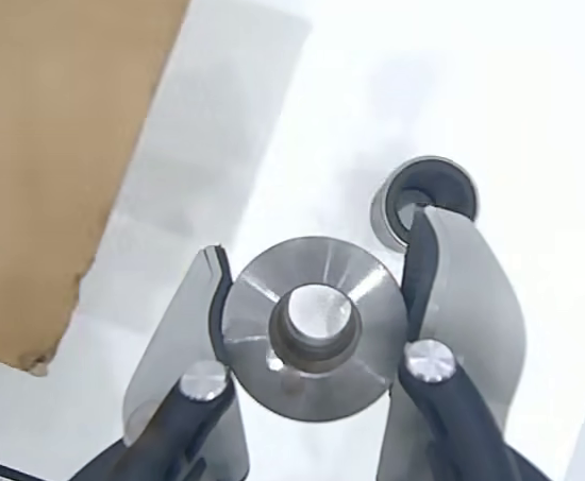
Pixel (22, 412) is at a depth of 14 in.
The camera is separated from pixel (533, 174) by 12 in.
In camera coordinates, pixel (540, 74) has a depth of 12 in.
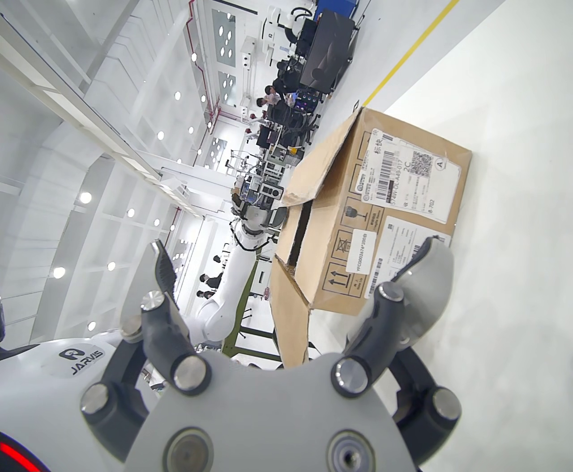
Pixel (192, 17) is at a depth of 210 in.
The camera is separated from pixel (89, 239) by 178 in.
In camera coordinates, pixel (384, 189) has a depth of 10 in.
